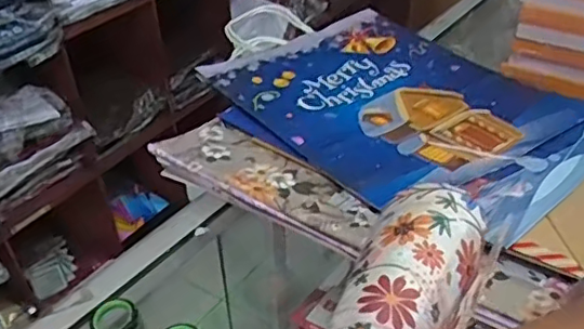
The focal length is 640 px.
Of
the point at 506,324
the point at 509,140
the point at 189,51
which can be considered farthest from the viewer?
the point at 189,51

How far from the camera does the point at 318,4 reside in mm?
1911

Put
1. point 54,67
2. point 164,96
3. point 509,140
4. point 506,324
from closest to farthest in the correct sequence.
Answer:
point 506,324 < point 509,140 < point 54,67 < point 164,96

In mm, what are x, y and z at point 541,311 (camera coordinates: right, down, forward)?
(177, 104, 439)

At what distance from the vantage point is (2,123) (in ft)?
3.79

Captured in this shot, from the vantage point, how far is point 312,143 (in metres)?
0.60

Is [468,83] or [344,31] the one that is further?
[344,31]

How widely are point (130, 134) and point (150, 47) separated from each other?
21.0cm

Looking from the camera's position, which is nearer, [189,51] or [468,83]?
[468,83]

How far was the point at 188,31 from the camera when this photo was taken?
1.66 metres

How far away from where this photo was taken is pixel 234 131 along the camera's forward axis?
63.7cm

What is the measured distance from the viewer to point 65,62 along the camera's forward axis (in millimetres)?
1242

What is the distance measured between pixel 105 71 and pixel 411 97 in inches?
39.33

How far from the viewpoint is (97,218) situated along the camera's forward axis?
147.8cm

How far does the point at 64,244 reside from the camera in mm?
1588

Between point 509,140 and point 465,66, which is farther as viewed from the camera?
point 465,66

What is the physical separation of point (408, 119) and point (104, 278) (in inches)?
13.01

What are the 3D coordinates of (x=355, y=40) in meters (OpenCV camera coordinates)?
(0.074, -0.142, 0.766)

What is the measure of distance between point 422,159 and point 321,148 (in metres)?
0.09

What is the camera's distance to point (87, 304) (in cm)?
47.0

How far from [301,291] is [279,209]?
17.5cm

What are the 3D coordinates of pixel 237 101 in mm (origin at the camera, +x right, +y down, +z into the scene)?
(-56, -63, 667)

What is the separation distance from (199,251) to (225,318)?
3.20 inches
